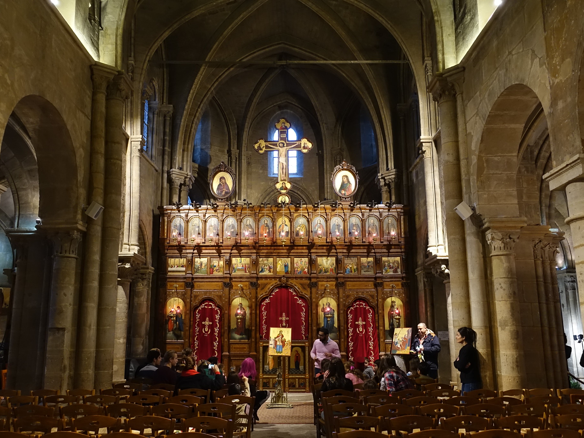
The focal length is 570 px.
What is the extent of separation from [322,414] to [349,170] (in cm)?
1324

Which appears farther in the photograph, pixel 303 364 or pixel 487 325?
pixel 303 364

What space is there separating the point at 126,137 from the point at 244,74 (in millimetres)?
11749

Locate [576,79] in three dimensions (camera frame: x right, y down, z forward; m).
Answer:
(3.92, -1.92, 7.91)

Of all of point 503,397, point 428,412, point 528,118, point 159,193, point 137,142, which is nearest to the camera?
point 428,412

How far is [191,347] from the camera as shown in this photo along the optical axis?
20.5 m

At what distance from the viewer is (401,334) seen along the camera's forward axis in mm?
15402

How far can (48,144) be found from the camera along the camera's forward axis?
1170cm

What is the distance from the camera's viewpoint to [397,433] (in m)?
5.99

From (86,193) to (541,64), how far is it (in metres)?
9.27

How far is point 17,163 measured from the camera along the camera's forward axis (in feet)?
48.4

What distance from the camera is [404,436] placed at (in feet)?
18.5

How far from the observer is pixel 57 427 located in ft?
21.0

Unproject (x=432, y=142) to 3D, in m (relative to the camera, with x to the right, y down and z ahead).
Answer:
(4.45, -2.43, 18.00)

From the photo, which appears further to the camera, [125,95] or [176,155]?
[176,155]

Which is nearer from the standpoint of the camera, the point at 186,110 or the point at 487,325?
the point at 487,325

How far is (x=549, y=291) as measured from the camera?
13.4 metres

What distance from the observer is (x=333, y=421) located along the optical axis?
670 cm

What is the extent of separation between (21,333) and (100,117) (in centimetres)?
509

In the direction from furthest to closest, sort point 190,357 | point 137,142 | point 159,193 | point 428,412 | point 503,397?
point 159,193 → point 137,142 → point 190,357 → point 503,397 → point 428,412

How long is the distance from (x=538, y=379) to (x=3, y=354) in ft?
52.2

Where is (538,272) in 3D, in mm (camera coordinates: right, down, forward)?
(5722, 1251, 13263)

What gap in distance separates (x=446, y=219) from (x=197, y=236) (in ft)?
36.2
